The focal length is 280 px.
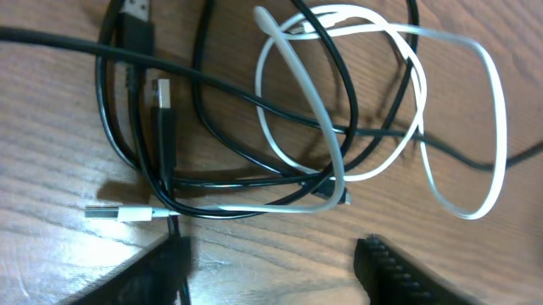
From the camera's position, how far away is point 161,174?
0.129 m

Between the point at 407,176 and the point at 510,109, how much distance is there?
11.1 cm

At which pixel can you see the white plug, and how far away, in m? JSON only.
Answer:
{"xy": [114, 214], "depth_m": 0.127}

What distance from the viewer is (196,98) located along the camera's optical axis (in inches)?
5.34

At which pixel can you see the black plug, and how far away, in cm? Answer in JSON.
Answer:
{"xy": [163, 97], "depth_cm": 12.0}

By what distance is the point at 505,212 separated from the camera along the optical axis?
0.225 metres

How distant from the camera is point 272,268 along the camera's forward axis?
16.0cm

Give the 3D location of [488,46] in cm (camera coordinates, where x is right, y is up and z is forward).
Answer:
(15.9, 7.9, 20.1)

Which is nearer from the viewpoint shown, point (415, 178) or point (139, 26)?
point (139, 26)

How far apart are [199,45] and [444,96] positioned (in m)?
0.166

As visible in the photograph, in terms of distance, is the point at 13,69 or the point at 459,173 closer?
the point at 13,69

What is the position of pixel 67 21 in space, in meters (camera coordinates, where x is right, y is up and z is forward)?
(-0.089, 0.056, 0.117)

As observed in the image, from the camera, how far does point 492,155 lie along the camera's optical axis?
0.213 metres

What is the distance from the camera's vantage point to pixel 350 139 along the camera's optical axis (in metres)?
0.146

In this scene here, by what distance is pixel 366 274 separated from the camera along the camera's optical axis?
0.088 metres

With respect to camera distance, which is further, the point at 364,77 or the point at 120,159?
the point at 364,77

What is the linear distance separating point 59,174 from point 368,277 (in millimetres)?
133

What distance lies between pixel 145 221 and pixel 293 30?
0.409ft

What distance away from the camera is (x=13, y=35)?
0.366 feet
